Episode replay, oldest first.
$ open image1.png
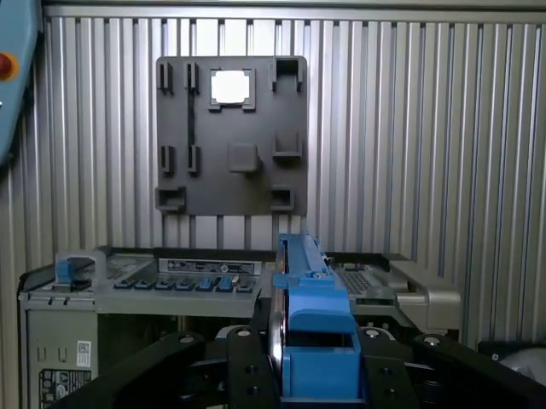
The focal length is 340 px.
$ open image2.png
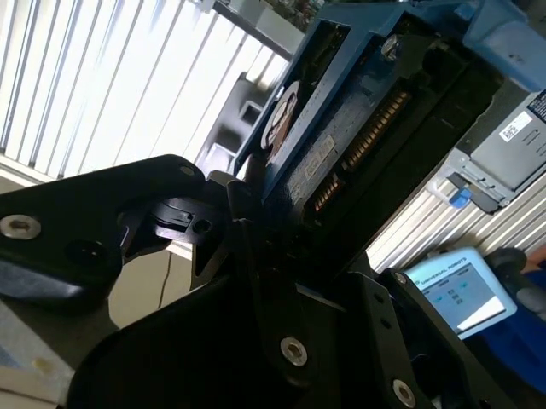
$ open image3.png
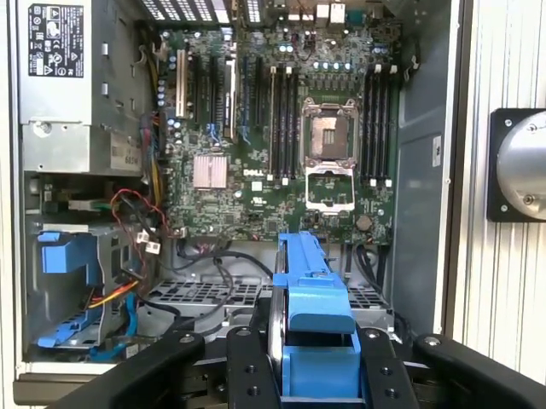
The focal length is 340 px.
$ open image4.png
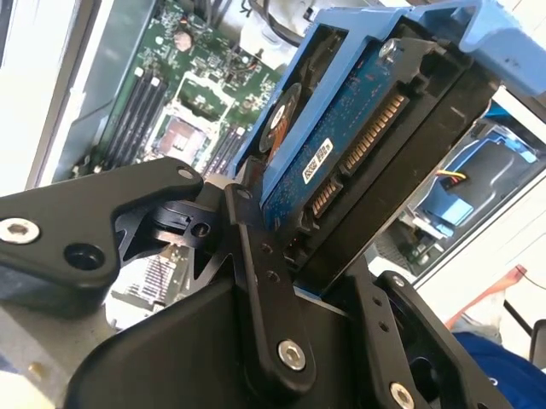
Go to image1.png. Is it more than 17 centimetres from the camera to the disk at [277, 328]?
no
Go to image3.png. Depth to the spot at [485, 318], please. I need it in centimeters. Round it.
around 48 centimetres
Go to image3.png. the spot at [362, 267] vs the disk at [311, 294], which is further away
the spot at [362, 267]
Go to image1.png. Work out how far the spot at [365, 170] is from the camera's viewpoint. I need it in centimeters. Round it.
around 47 centimetres
